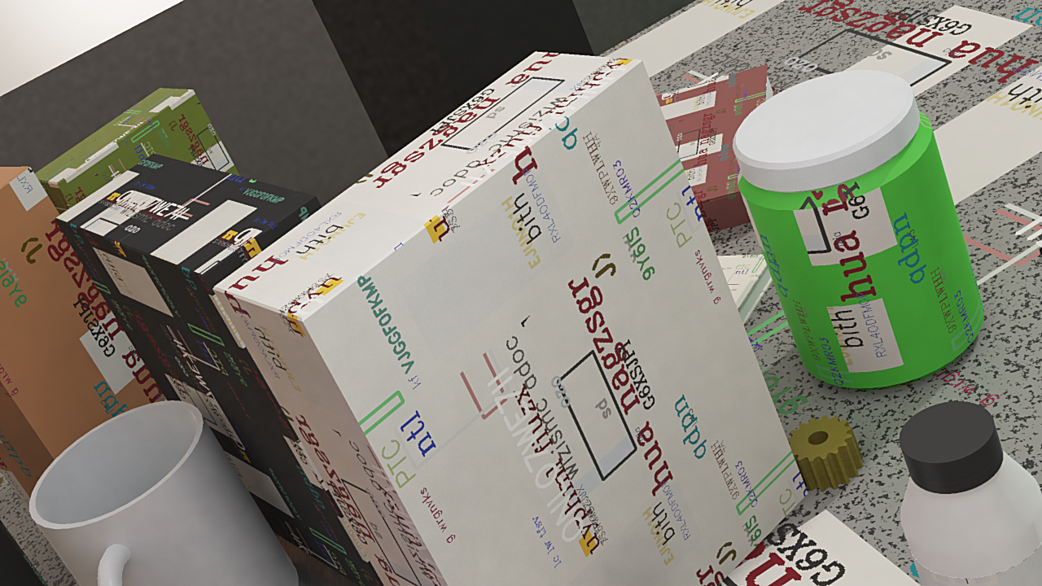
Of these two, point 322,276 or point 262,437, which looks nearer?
point 322,276

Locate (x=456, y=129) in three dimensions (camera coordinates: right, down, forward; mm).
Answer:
(-24, -60, 564)

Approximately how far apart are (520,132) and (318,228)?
0.078 meters

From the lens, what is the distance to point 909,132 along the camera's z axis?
640 millimetres

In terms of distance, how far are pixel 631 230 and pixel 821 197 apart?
0.375ft

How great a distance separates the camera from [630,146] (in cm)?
55.6

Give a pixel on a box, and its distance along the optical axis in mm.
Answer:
(525,349), 542 mm

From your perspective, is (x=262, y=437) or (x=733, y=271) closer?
(x=262, y=437)

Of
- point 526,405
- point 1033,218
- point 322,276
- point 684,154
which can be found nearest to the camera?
point 322,276

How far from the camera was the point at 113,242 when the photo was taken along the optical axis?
2.220 feet

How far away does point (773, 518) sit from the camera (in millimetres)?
640

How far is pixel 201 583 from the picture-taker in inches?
27.01

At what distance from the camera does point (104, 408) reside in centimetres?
81.3

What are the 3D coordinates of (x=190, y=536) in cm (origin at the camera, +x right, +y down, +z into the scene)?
(-14.5, 10.7, 67.8)

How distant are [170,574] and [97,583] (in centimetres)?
3.4

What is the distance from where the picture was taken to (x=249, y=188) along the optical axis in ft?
2.185

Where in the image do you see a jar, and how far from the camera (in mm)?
[859,229], 642 mm

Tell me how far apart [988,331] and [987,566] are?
0.228 meters

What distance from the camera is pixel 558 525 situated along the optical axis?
1.857 ft
